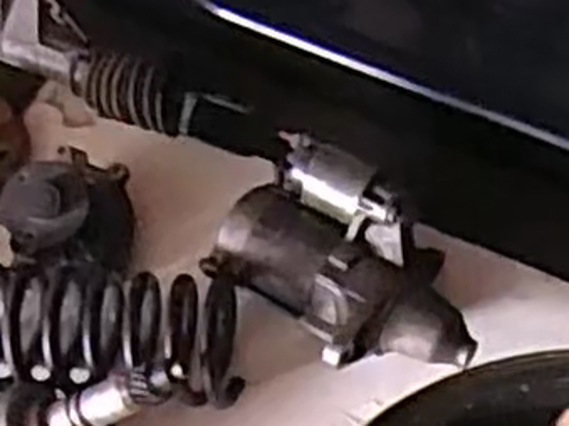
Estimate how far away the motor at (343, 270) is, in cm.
76.6
